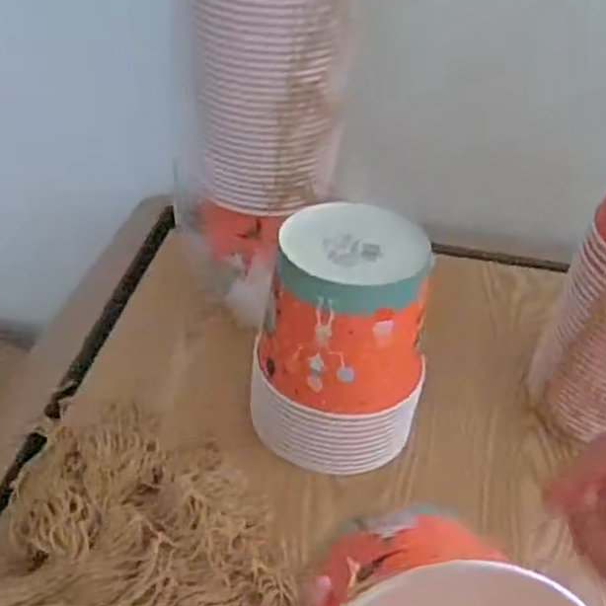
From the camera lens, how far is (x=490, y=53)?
0.84 m

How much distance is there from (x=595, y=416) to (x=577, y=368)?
5.5 cm

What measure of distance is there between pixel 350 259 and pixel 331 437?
0.17m

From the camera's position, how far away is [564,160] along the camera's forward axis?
2.691ft

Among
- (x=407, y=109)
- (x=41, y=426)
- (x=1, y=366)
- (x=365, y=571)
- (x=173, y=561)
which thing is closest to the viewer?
(x=365, y=571)

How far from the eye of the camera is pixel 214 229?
848mm

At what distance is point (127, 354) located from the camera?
78.9 centimetres

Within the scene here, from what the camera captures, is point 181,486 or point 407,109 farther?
point 407,109

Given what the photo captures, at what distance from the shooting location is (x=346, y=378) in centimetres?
61.9

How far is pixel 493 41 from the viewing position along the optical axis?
844 mm

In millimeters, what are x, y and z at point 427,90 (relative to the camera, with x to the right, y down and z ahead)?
(147, -247, 870)

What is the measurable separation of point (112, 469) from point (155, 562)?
0.11 m

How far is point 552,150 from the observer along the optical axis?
2.693 ft

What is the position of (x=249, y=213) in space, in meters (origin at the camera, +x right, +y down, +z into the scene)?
(-0.061, -0.100, 0.835)

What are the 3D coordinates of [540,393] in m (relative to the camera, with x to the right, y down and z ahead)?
(0.257, 0.098, 0.766)

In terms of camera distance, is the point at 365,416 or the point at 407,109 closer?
the point at 365,416

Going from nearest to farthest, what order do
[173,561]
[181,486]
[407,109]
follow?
[173,561]
[181,486]
[407,109]

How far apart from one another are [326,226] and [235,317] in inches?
8.32

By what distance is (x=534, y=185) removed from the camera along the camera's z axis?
0.83 m

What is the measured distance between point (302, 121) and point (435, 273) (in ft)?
0.95

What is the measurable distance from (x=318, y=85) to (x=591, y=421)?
17.25 inches

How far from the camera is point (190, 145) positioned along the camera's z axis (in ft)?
2.71

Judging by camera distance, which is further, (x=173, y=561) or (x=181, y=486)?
(x=181, y=486)
